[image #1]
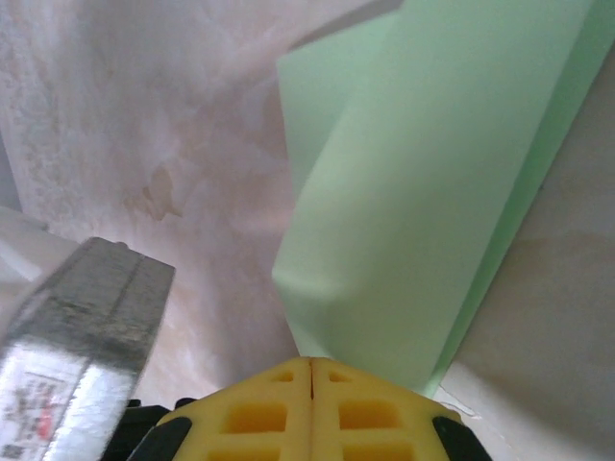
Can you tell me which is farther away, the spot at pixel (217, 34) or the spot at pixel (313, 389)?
The spot at pixel (217, 34)
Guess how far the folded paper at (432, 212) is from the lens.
7.5cm
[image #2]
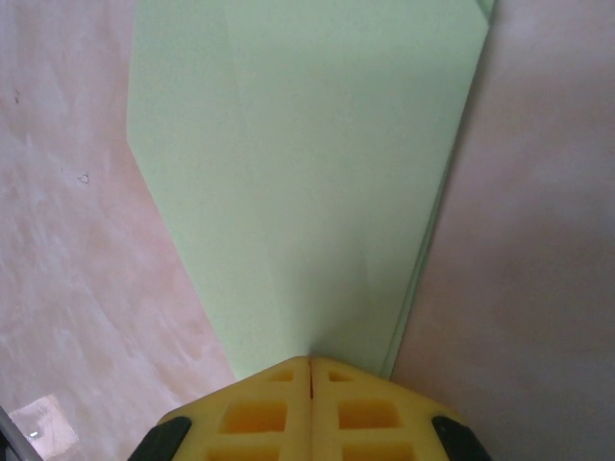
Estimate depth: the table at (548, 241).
6.3cm
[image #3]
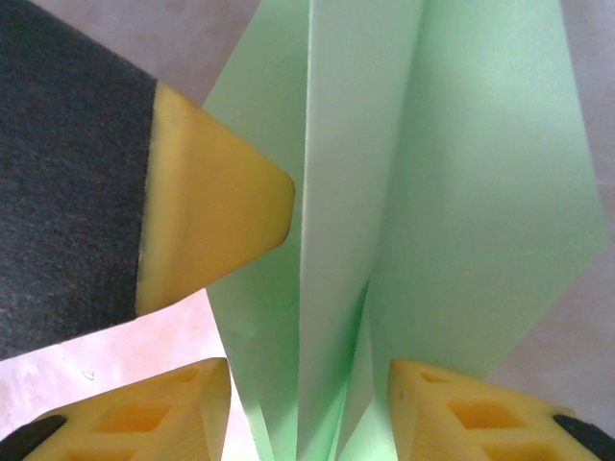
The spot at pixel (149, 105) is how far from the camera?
5.3cm
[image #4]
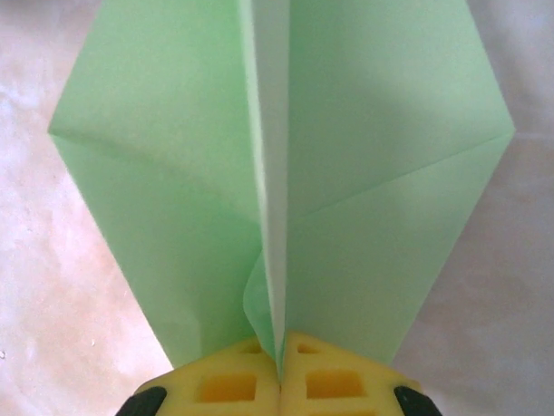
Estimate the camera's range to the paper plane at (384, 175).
8.5cm
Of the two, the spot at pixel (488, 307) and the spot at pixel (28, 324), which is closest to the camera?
The spot at pixel (488, 307)
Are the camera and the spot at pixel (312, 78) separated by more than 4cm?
Yep
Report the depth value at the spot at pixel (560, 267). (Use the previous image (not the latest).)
9.1cm
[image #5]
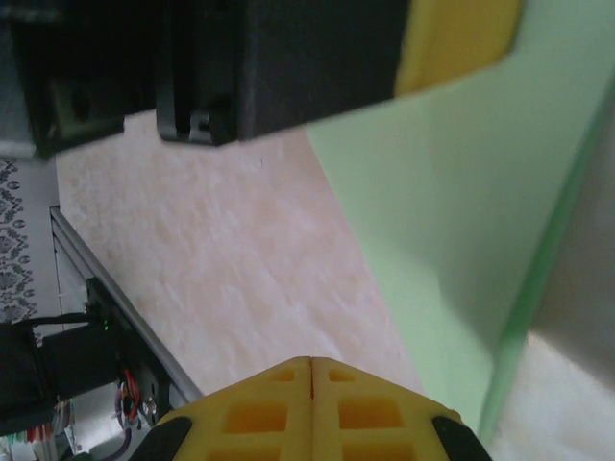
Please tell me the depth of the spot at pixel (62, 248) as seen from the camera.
55.2cm
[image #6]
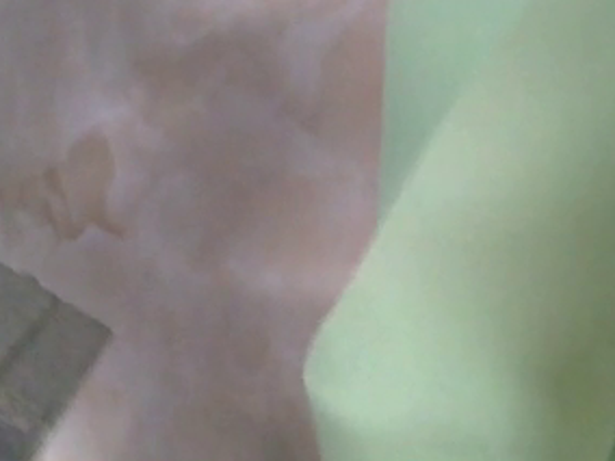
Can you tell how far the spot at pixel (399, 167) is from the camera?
14.1cm
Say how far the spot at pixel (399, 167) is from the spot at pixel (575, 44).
4.3cm
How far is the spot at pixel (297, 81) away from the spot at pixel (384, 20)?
2.5cm
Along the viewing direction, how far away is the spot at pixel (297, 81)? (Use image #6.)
16.0cm
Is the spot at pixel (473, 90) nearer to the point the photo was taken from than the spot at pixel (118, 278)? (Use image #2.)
Yep
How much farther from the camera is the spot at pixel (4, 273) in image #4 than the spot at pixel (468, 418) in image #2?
5.8cm
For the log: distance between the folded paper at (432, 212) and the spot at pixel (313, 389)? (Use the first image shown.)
4.2cm
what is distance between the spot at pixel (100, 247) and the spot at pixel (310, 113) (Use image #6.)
8.8cm
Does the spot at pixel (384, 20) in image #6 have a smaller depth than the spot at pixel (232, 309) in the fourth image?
Nope
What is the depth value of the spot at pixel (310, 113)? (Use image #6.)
15.8cm
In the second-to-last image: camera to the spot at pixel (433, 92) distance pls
11.2cm
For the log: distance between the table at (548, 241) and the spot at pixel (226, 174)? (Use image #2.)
7.4cm
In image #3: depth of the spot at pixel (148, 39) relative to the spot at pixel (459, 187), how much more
4.3cm
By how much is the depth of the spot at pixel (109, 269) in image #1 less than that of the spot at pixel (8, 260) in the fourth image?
4.8cm
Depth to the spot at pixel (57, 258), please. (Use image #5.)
60.0cm
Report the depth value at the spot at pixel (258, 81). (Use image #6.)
16.9cm
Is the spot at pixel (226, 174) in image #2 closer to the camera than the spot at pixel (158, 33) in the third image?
Yep
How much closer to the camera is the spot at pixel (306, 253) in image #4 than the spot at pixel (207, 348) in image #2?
2.8cm
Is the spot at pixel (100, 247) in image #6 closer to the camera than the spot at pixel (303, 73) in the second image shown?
Nope
